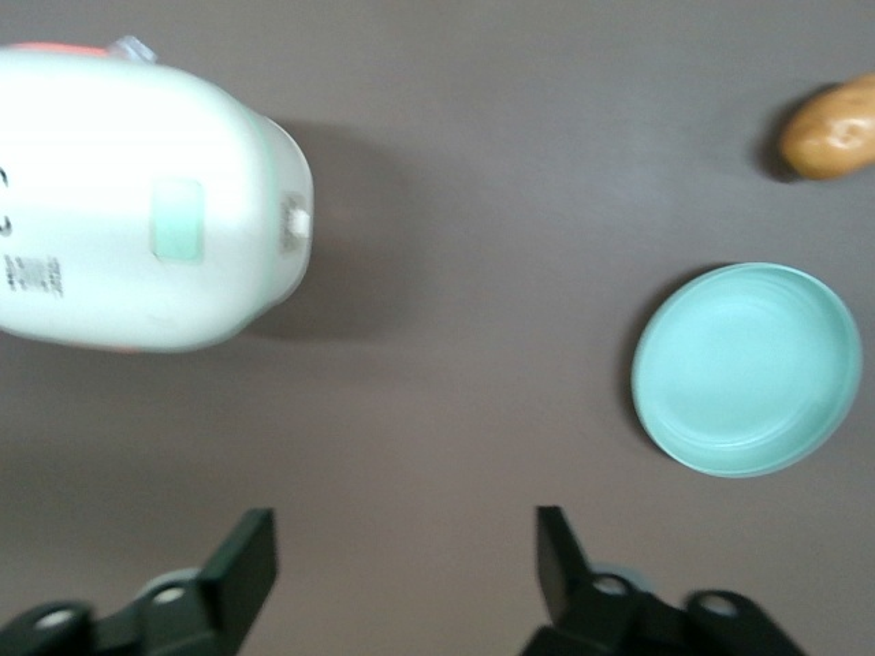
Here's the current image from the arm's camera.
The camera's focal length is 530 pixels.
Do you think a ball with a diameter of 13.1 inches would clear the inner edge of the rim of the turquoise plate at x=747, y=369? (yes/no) no
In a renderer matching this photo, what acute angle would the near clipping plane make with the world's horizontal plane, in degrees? 12°
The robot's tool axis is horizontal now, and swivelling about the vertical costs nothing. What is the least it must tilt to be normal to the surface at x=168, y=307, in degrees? 70°
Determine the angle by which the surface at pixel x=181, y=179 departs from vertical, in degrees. 82°
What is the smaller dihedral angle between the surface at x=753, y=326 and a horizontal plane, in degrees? 1°
